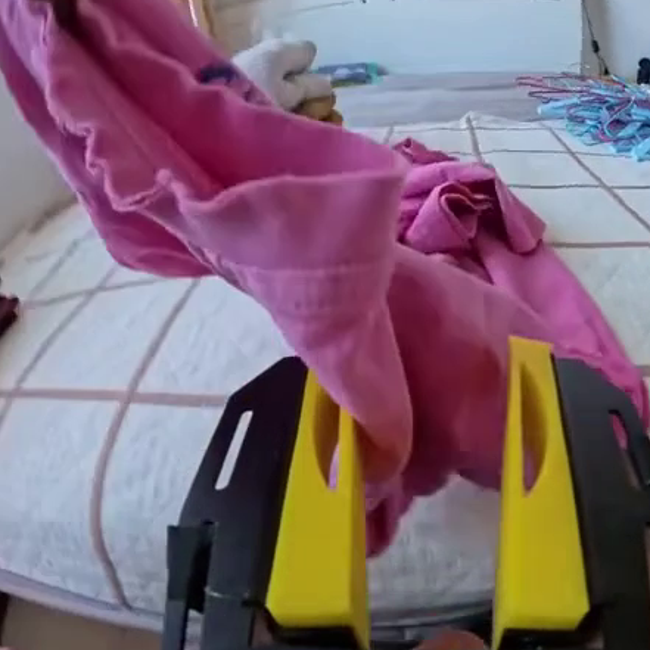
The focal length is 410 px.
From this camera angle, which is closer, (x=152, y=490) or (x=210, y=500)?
(x=210, y=500)

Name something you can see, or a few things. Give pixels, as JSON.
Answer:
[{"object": "deep pink short sleeve", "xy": [304, 189]}]

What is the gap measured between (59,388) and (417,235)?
363 millimetres

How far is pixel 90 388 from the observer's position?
1.158 feet

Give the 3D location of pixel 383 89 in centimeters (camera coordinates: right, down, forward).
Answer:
(18.1, -92.0, 149.3)

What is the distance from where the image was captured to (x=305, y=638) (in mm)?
56

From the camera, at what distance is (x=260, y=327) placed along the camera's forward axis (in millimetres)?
350

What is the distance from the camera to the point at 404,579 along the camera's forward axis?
212 mm

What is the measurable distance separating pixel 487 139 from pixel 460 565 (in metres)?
0.775

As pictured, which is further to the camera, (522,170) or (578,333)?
(522,170)

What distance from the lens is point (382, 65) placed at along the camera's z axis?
187.1 centimetres

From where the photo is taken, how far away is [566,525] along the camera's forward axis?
58 millimetres

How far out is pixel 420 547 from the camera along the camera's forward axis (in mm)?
210

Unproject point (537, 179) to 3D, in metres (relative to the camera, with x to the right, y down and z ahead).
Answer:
(0.300, -0.228, 0.545)

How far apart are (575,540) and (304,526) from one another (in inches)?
1.94

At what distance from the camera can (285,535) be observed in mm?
69

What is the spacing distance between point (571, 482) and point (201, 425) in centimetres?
26.6

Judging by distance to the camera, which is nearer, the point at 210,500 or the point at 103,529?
the point at 210,500
